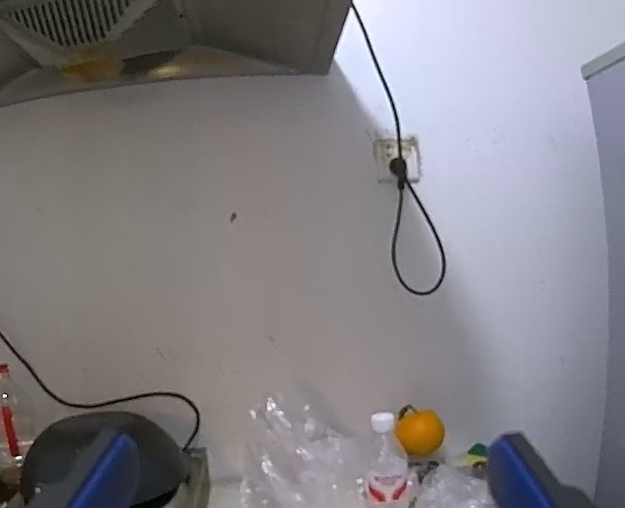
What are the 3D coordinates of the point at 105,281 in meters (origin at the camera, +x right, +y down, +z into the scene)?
(-0.415, 0.048, 0.900)

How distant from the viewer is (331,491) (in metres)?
0.62

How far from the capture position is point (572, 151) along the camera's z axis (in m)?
1.01

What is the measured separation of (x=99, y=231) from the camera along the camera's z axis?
903 millimetres

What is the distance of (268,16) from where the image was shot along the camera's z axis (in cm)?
73.0

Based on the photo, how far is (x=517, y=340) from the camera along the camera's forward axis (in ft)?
3.20

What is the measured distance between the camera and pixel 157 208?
917mm

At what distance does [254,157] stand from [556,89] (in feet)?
2.42

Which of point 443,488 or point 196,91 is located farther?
point 196,91

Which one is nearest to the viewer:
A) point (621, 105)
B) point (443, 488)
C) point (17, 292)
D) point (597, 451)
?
point (443, 488)

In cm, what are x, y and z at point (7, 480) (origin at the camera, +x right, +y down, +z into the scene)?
(-60.4, 42.7, 72.6)

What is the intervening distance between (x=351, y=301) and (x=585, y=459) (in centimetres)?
73.6

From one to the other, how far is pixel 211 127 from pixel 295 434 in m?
0.62

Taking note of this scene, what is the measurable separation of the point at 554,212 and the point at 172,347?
879 mm

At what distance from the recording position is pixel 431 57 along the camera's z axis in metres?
0.98

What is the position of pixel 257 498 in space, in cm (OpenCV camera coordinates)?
(-8.5, 37.1, 66.4)

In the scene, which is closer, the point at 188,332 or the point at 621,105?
the point at 621,105

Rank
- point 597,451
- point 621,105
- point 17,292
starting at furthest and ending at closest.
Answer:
1. point 597,451
2. point 17,292
3. point 621,105

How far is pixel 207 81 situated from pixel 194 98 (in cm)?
4.4

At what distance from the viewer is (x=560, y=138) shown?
39.72 inches

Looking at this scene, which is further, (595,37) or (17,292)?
(595,37)

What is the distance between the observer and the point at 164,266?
2.996 feet

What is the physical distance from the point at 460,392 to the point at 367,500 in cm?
44.1
